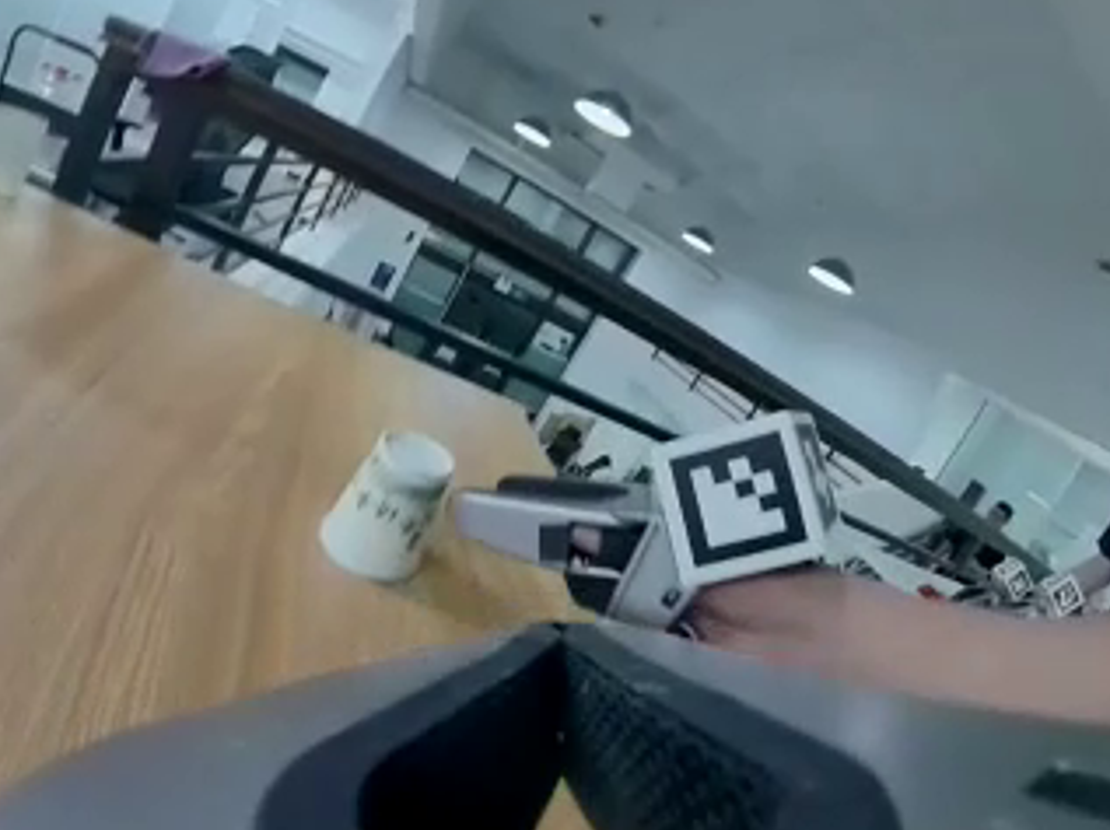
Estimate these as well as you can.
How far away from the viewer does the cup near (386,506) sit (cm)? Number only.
33.3
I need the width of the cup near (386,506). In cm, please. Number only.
5.9
